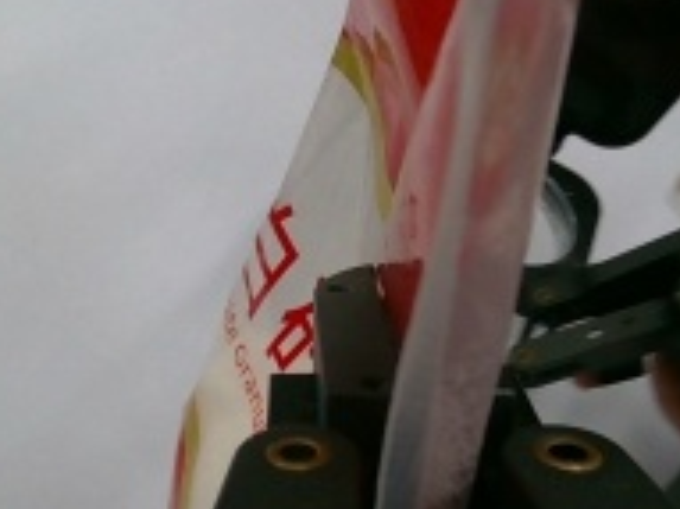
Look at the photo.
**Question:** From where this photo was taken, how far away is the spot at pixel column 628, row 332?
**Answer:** 24.2 centimeters

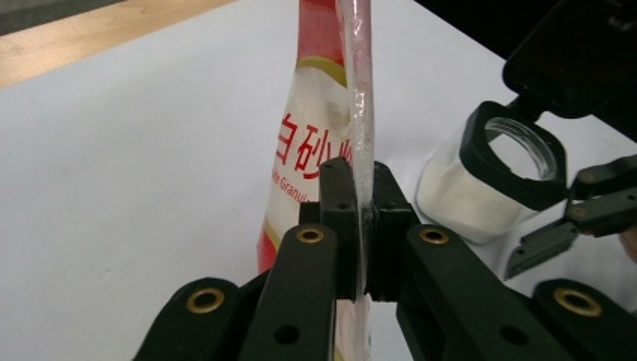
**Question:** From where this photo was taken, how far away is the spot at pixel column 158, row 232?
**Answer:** 21.1 centimeters

